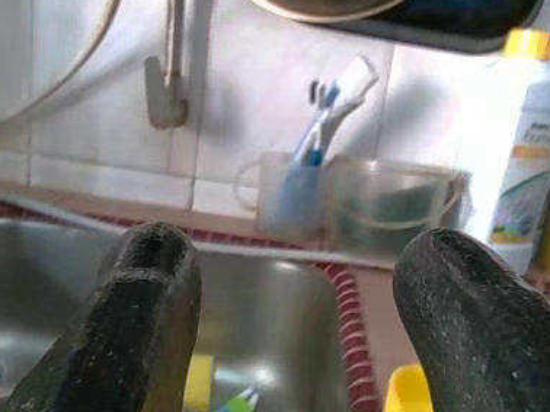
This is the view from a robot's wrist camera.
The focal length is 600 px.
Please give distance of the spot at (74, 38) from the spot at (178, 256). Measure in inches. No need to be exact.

Around 23 inches.

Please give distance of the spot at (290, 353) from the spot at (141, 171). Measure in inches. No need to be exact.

Around 10 inches.

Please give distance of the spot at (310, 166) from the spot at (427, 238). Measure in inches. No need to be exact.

Around 18 inches.

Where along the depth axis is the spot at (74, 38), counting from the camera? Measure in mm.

Around 619 millimetres.

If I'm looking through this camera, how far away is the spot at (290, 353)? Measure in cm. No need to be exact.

Around 57 centimetres.

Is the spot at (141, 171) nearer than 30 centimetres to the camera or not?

No.

